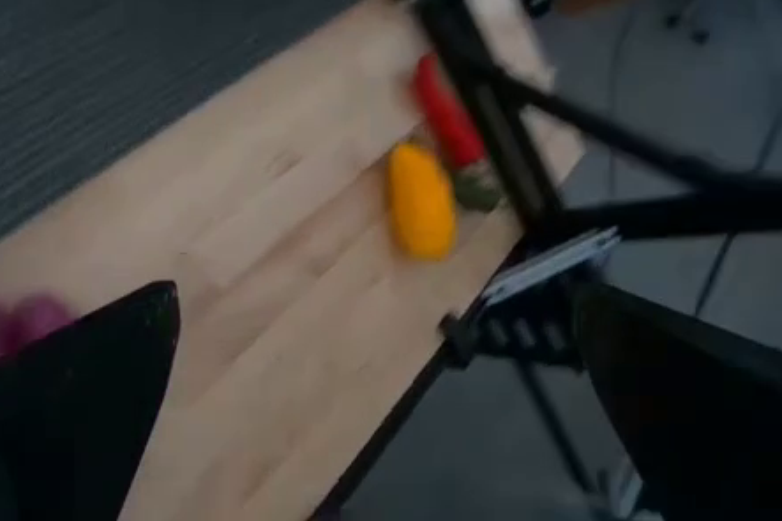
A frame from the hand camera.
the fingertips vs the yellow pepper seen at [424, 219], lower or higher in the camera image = lower
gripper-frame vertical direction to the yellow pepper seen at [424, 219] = down
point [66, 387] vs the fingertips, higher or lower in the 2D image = lower
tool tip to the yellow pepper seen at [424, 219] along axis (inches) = 15.8
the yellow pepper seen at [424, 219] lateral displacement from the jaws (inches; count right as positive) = +2.9
